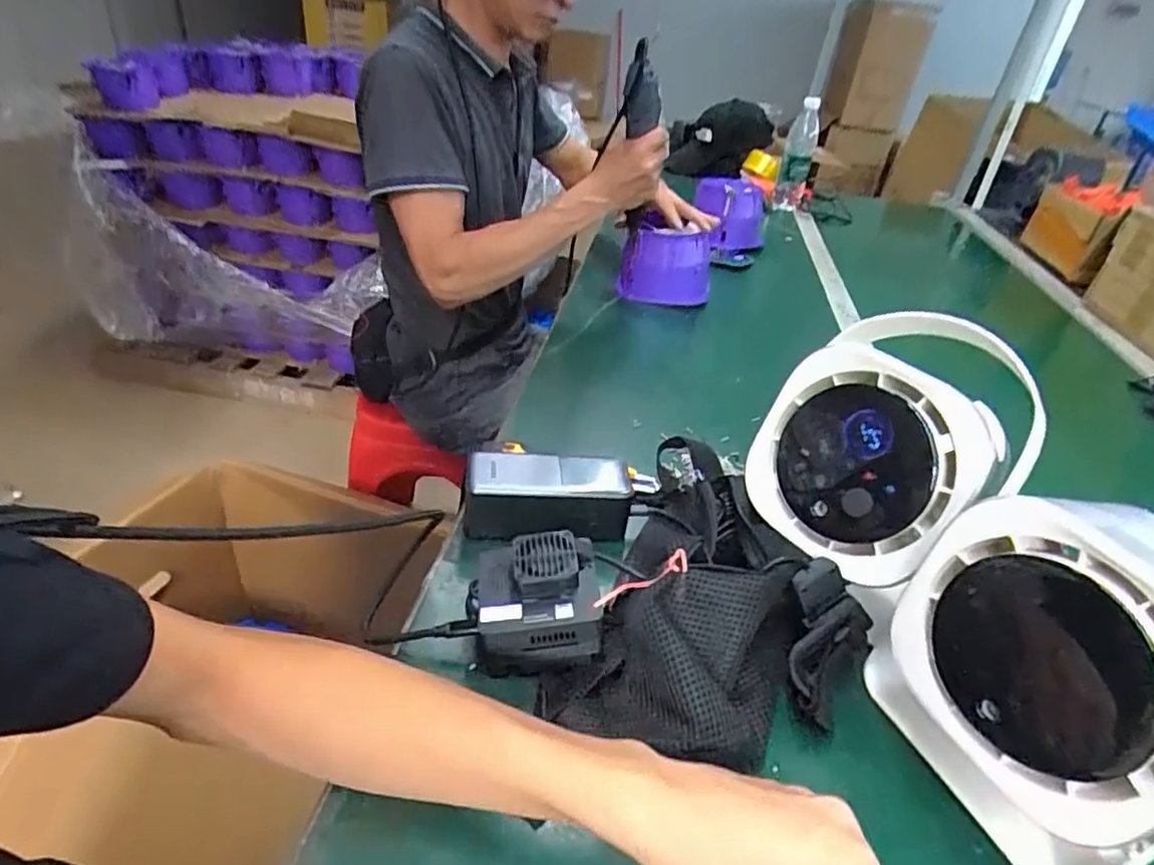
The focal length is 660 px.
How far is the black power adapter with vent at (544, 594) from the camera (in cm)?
43.0
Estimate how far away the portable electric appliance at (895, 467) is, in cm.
46.1
